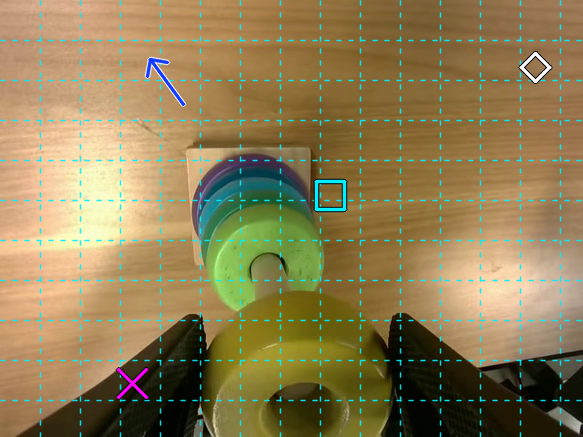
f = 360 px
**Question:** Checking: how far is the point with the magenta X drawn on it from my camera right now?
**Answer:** 61 mm.

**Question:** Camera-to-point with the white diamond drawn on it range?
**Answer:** 277 mm or so.

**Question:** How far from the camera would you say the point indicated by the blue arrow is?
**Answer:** The point indicated by the blue arrow sits about 228 mm away.

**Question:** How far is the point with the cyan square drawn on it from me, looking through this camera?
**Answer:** 279 mm.

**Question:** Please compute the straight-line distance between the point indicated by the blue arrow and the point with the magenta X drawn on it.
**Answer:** Around 222 mm.

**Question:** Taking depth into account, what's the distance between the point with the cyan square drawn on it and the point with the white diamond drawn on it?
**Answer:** Around 190 mm, point to point.

